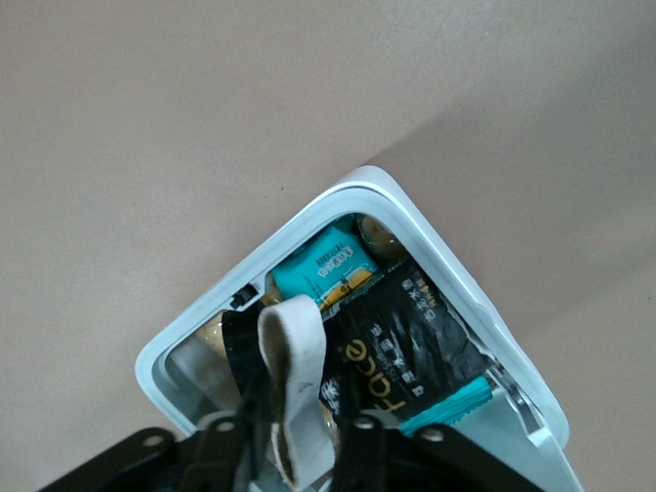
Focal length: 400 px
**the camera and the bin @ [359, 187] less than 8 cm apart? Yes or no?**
no

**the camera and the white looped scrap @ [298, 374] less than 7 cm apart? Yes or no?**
no

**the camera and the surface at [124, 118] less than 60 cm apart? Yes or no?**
yes

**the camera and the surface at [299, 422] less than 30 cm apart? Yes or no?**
yes

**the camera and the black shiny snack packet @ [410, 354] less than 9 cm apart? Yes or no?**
no

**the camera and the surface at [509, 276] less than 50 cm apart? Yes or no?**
yes

